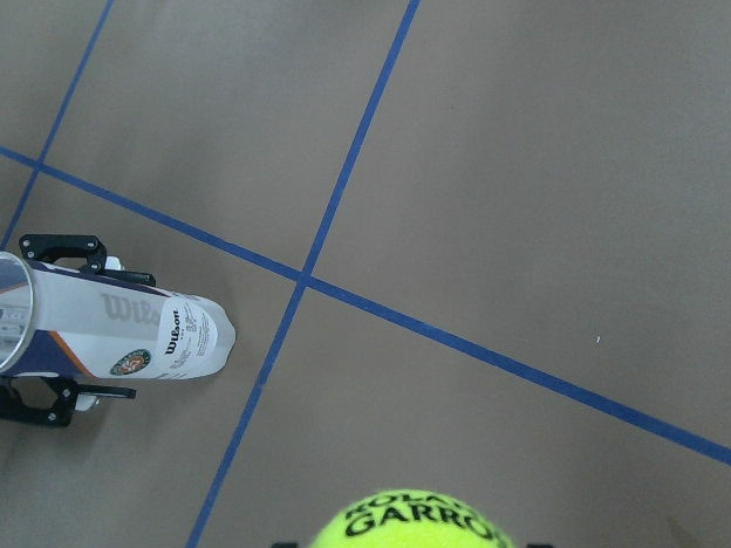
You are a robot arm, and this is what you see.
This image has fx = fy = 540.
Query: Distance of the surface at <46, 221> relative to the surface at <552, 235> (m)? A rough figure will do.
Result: 0.56 metres.
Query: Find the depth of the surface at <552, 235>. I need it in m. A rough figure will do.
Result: 0.42 metres.
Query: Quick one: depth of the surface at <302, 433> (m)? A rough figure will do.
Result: 0.47 metres.
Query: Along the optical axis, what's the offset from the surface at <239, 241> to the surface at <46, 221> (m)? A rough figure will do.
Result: 0.11 metres.
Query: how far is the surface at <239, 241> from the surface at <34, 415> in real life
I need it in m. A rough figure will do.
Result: 0.22 metres.
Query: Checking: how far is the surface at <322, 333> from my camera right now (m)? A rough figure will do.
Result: 0.48 metres.
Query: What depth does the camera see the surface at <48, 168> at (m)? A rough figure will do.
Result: 0.65 metres.
